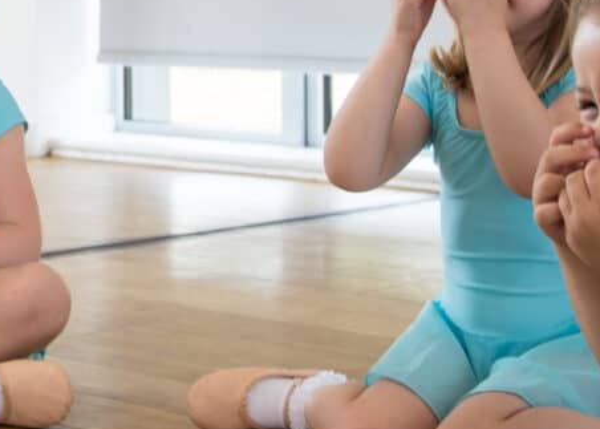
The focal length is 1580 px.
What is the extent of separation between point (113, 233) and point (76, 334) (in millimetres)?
914

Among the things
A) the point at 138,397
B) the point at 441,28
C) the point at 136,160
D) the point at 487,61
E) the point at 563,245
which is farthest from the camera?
the point at 136,160

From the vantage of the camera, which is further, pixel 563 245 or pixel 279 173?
pixel 279 173

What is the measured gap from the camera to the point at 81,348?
6.50ft

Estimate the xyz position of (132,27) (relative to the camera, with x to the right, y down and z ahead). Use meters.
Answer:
(-0.45, -0.50, 4.21)

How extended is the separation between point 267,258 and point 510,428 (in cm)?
134

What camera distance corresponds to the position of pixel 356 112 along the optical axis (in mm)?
1506

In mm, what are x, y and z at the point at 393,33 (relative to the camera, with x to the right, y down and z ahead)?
(88, -170, 1479)

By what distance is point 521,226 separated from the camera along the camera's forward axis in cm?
152

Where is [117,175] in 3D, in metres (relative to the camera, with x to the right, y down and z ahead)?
(-0.45, -0.10, 3.93)

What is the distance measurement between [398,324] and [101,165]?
7.16 ft

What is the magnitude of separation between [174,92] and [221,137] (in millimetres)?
242

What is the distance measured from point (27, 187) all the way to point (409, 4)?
1.70 feet

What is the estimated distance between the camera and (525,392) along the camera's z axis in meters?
1.39

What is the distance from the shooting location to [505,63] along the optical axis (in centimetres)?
140

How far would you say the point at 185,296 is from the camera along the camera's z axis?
2322 millimetres

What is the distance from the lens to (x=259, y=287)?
2.40m

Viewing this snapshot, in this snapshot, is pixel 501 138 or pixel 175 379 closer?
pixel 501 138

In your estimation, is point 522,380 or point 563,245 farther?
point 522,380

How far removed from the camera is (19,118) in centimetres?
177

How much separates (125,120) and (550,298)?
10.3 feet

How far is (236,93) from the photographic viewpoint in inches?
172

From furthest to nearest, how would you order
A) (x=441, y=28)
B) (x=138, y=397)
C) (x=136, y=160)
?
(x=136, y=160), (x=441, y=28), (x=138, y=397)
